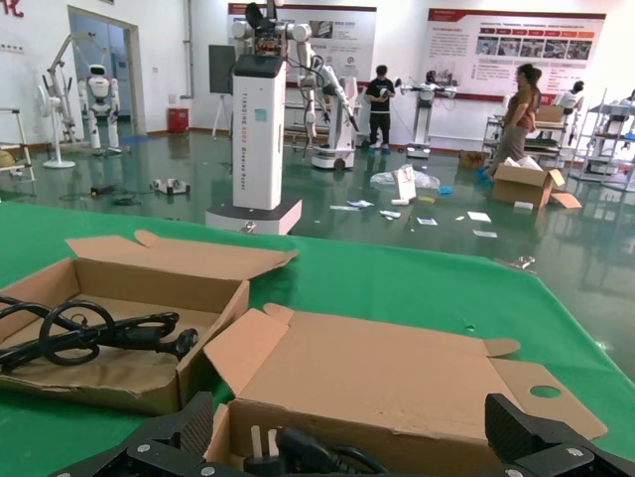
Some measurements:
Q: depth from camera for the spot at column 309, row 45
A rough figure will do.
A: 9 ft
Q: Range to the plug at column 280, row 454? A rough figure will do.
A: 1 ft
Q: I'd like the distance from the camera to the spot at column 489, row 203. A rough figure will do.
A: 15 ft
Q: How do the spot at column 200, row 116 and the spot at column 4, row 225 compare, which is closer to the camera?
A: The spot at column 4, row 225
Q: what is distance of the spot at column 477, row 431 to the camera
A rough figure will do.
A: 1 ft
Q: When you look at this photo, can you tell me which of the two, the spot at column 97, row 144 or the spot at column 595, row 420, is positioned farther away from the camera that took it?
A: The spot at column 97, row 144
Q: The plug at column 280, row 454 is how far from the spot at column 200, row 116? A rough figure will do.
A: 24 ft
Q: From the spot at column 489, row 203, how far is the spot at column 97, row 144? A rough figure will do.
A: 17 ft
